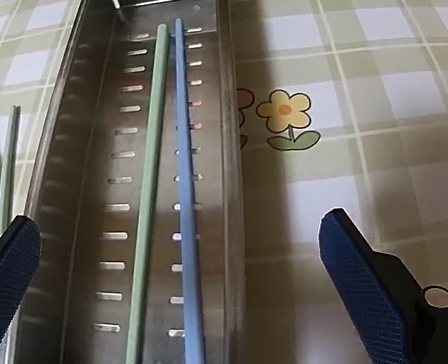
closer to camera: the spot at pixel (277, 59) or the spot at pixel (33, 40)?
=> the spot at pixel (277, 59)
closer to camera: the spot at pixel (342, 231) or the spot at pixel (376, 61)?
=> the spot at pixel (342, 231)
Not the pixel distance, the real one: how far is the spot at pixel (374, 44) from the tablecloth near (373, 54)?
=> approx. 0.8cm
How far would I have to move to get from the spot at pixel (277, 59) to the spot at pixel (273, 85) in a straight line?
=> approx. 2.1cm
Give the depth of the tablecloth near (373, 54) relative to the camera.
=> approx. 22.4cm
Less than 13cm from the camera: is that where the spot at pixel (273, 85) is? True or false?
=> false
